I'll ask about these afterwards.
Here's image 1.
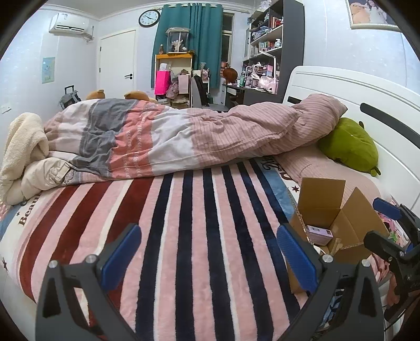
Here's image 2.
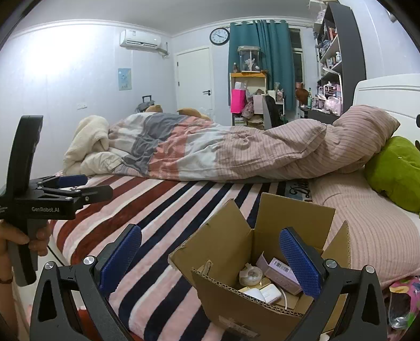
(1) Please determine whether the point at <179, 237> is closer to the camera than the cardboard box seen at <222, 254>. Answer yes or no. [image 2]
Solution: no
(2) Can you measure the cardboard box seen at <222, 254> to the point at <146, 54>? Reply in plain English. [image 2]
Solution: 134.5 inches or so.
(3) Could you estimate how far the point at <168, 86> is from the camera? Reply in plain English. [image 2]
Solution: That's 123.0 inches.
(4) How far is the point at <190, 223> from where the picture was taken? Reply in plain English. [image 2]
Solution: Around 17.4 inches.
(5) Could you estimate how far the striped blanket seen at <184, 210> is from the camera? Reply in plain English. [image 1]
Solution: Roughly 16.7 inches from the viewpoint.
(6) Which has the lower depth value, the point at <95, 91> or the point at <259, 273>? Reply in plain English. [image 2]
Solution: The point at <259, 273> is nearer the lens.
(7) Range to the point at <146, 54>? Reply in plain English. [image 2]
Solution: The depth is 93.9 inches.
